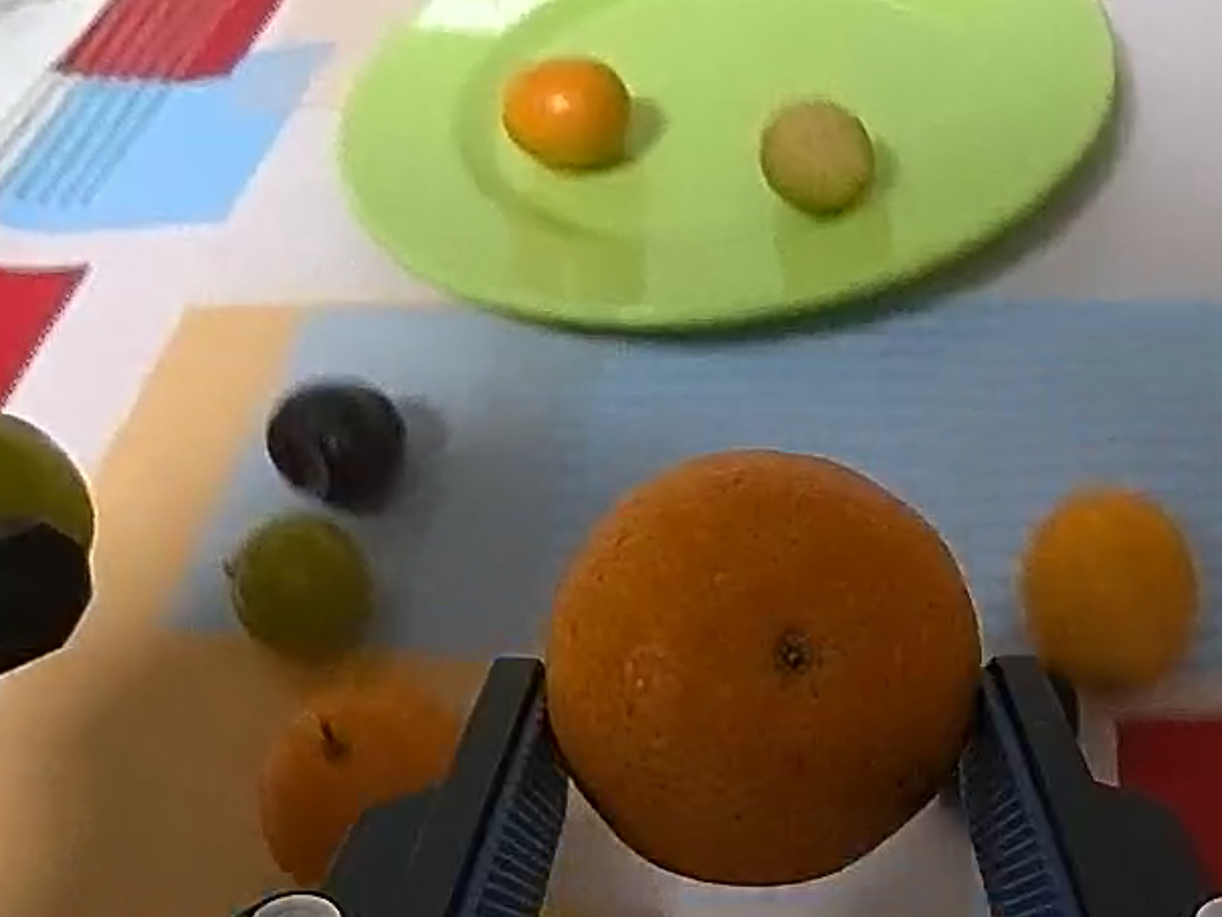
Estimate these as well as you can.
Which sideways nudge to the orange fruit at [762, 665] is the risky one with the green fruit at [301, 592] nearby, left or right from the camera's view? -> Left.
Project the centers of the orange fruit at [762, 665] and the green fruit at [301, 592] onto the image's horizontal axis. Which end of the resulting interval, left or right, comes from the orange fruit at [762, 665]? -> Right.
